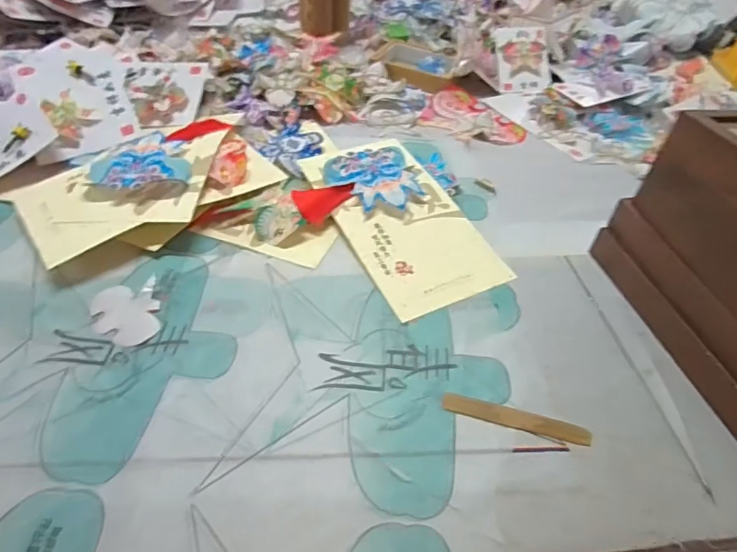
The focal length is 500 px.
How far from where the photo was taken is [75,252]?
0.602 m

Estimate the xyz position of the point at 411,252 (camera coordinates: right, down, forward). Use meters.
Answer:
(0.056, -0.030, 0.659)

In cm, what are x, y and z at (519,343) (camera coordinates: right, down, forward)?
(17.1, 7.7, 56.9)

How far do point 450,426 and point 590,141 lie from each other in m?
0.624

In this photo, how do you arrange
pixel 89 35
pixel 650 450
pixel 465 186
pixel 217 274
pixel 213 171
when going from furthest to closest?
pixel 89 35
pixel 465 186
pixel 213 171
pixel 217 274
pixel 650 450

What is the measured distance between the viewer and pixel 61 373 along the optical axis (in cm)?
52.1

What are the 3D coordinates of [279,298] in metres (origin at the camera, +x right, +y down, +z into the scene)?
(-0.106, 0.027, 0.598)

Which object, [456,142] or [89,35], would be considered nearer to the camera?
[456,142]

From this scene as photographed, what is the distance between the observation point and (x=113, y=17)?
3.534ft

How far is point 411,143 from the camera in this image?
2.735ft

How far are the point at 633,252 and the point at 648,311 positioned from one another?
0.074 meters

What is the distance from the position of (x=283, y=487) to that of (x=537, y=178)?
0.619m

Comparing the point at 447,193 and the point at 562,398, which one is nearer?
the point at 562,398

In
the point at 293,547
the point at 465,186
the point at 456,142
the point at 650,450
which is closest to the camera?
the point at 293,547

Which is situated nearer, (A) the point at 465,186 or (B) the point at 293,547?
(B) the point at 293,547

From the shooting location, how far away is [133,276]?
61.3 cm

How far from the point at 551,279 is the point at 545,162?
293 mm

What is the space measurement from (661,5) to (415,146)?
2.387 ft

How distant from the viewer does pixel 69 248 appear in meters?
0.604

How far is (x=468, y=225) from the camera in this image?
27.53 inches

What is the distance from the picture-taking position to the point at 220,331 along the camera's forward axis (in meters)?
0.568

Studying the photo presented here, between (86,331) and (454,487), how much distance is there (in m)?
0.427

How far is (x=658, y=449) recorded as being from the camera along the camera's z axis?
0.495m
